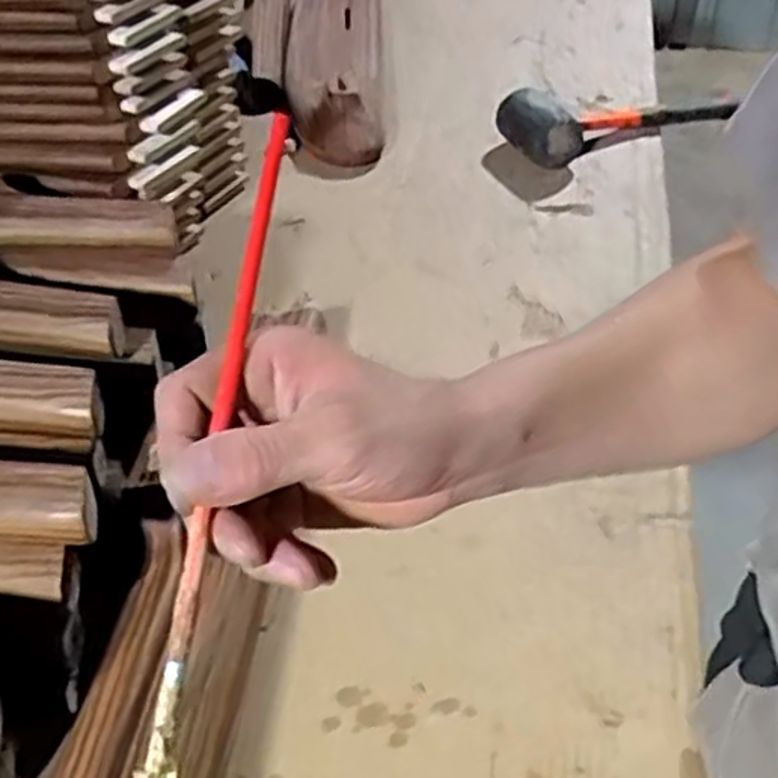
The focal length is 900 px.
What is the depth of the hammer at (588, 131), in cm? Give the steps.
Edge pixels: (498, 105), (730, 118)
True size parallel to the image plane ≈ 29.7 cm
Apparent size = √((730 − 498)² + (118 − 105)²) = 232 px
Distance = focal length × true size / apparent size = 900 × 29.7 / 232 = 115.2 cm
